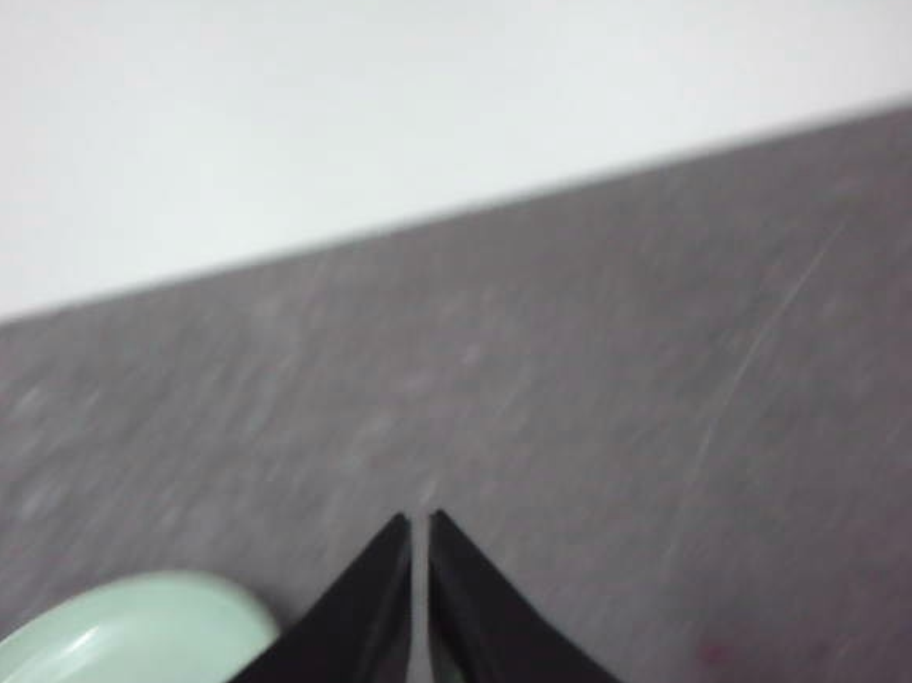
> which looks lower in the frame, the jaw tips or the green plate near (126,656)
The green plate near (126,656).
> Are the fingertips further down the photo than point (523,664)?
No.
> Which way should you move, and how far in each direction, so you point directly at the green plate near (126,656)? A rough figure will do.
15 centimeters left; 20 centimeters down.
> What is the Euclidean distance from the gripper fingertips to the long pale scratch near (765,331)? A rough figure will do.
38 centimeters.
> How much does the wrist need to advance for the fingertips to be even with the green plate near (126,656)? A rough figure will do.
18 centimeters.
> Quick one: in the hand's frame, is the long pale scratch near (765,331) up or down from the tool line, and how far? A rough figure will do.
7 centimeters down.
